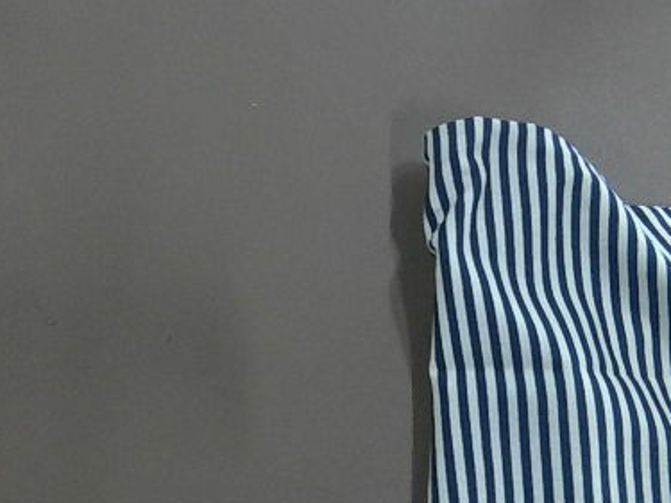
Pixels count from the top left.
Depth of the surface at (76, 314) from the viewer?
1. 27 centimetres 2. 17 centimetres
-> 1
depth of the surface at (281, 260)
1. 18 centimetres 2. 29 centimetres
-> 2
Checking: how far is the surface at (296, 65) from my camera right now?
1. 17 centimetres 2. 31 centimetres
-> 2
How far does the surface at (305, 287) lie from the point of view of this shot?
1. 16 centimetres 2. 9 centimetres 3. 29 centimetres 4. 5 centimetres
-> 3
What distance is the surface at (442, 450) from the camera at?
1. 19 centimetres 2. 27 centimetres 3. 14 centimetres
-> 2
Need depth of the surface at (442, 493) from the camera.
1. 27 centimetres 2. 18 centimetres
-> 1
